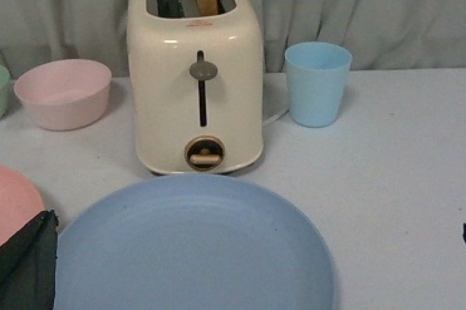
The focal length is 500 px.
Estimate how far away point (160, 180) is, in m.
0.47
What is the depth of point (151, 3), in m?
0.51
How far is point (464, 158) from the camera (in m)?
0.54
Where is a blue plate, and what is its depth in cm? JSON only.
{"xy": [195, 290], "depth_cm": 38.9}
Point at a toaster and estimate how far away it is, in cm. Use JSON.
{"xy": [195, 64], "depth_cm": 43.3}
